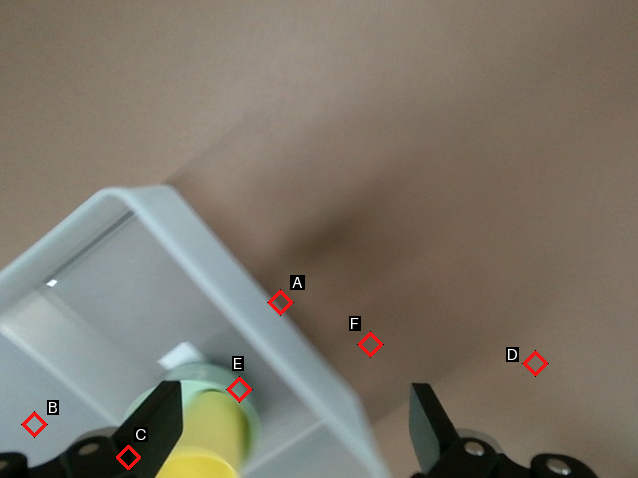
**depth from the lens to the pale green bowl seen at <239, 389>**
Roughly 368 mm

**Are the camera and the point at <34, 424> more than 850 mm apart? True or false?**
False

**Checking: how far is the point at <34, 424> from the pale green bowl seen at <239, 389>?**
Roughly 226 mm

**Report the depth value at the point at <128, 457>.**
Roughly 111 mm

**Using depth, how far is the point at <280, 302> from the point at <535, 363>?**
Roughly 283 mm

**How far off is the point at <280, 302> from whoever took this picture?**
Roughly 375 mm

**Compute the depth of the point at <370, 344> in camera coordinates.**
Roughly 392 mm

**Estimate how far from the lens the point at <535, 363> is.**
Roughly 415 mm

